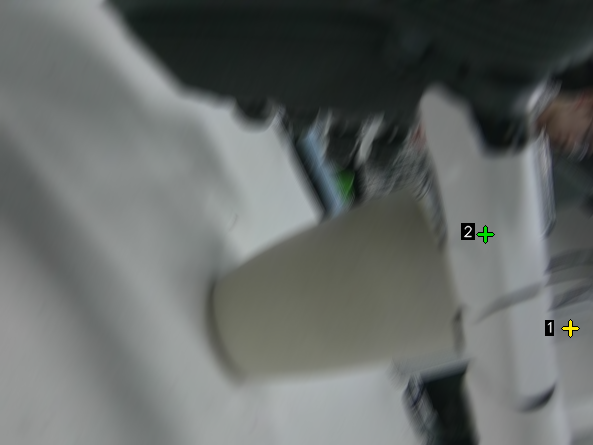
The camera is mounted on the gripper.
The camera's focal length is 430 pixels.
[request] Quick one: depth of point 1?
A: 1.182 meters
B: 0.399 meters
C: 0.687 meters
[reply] C
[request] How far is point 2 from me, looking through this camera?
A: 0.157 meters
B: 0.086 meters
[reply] B
